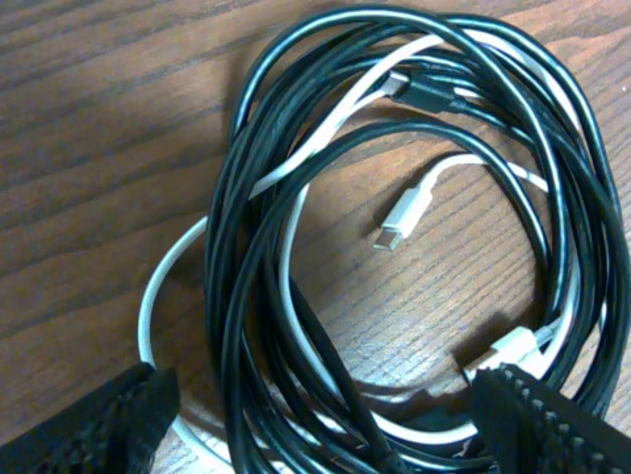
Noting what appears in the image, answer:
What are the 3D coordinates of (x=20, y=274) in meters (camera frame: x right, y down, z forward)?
(-0.077, 0.010, 0.112)

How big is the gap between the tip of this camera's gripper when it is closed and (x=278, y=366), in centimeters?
2.8

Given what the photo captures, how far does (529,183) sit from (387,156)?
0.189 feet

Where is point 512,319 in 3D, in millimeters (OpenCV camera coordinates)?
(70, 29, 150)

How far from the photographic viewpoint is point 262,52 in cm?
13.3

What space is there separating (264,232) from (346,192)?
0.038 meters

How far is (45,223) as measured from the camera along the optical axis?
0.115 metres

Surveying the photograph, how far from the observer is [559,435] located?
63 millimetres

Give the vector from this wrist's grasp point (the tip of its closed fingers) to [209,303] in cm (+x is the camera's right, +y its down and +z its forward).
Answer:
(-2.9, -1.7, 1.4)

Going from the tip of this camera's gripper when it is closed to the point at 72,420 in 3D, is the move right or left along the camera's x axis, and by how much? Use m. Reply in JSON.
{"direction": "left", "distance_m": 0.040}

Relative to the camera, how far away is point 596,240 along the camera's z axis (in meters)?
0.143

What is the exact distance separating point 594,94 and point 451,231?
88 mm

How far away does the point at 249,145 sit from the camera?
0.116m

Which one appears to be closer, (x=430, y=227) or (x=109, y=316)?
(x=109, y=316)

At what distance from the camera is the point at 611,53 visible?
17.1cm

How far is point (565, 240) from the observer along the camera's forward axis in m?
0.145

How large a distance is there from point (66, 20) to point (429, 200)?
118mm

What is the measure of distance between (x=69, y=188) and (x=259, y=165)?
2.06 inches

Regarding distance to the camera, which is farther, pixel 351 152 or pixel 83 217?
pixel 351 152

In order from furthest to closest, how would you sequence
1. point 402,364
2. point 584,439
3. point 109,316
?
point 402,364, point 109,316, point 584,439

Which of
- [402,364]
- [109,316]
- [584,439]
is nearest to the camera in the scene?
[584,439]

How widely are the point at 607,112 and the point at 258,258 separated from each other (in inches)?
6.13

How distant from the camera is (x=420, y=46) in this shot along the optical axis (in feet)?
0.398

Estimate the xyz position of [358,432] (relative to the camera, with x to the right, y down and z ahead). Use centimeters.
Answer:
(1.2, 5.4, 11.6)

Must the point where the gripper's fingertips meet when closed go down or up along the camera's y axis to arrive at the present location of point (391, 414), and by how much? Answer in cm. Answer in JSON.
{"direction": "down", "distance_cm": 2.3}

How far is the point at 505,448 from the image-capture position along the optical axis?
7.6cm
